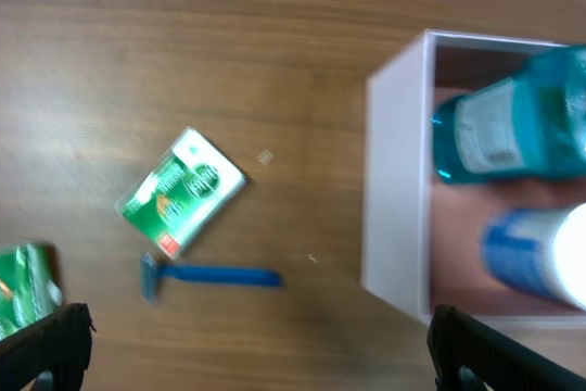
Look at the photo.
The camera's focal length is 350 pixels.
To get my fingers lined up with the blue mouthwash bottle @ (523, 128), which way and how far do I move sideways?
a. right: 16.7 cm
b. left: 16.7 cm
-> a
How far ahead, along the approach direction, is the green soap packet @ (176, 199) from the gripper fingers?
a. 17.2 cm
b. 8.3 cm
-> a
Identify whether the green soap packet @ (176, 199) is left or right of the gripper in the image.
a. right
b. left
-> b
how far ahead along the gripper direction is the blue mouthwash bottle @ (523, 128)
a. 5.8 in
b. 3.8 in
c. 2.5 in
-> a
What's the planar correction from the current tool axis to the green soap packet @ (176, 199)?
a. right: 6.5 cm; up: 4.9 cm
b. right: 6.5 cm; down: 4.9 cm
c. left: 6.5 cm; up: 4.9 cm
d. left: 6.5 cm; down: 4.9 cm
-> d
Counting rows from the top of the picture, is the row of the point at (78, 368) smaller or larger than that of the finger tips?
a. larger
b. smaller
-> a
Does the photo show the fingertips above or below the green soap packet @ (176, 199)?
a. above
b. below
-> b
